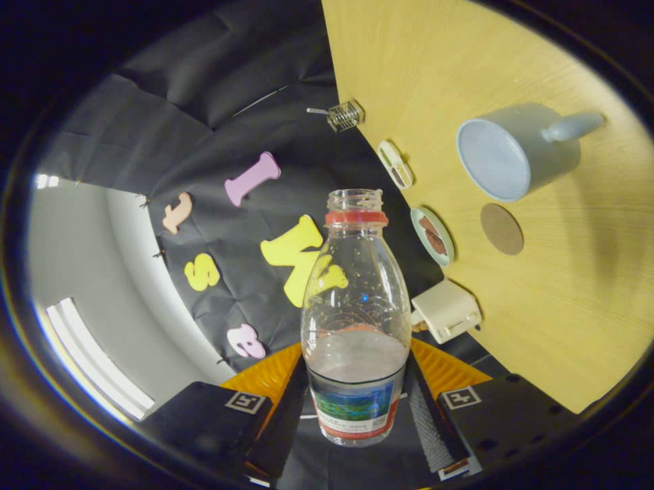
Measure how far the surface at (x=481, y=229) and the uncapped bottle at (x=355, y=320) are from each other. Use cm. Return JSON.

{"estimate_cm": 33.7}

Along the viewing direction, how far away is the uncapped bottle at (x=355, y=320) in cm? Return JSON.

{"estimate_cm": 8.9}

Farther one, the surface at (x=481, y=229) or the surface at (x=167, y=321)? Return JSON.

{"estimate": "surface at (x=167, y=321)"}

